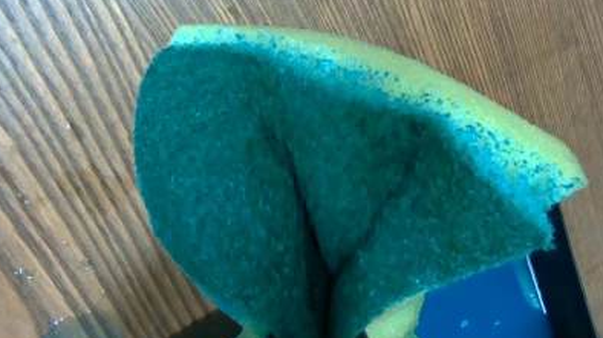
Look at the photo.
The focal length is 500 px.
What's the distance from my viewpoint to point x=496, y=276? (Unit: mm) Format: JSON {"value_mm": 316}
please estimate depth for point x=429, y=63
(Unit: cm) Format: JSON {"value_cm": 26.8}
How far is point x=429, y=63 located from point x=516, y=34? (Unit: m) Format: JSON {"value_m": 0.057}
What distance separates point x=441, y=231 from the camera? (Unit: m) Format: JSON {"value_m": 0.074}
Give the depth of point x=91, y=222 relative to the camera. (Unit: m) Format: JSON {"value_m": 0.245}
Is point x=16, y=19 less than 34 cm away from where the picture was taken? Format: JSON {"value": true}
